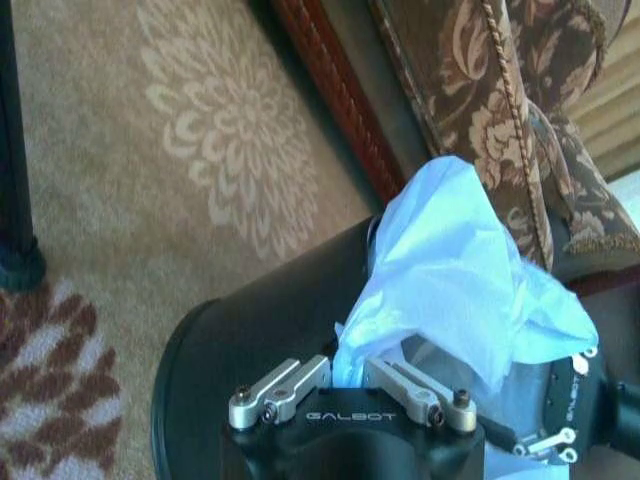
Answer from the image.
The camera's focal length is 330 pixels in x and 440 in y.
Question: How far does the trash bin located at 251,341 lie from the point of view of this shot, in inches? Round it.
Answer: Roughly 12 in

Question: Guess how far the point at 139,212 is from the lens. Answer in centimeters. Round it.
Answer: Roughly 39 cm

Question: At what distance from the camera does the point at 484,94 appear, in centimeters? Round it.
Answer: Roughly 68 cm

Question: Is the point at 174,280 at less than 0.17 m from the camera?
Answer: Nope

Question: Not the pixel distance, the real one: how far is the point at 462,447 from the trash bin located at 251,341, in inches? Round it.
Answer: Roughly 9 in

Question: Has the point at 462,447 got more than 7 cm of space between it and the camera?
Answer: Yep

